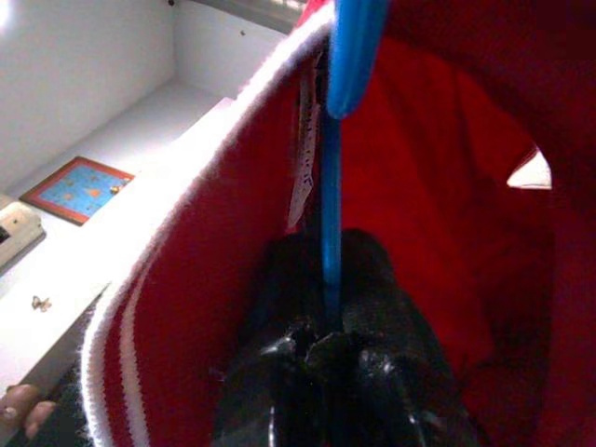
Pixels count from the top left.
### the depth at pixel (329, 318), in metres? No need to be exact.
0.07

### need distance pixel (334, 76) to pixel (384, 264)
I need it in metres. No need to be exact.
0.04

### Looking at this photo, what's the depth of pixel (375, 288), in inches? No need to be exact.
3

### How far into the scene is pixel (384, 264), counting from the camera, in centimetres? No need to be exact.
7

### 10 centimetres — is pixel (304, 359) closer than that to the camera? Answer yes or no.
yes

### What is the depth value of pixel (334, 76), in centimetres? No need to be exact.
5

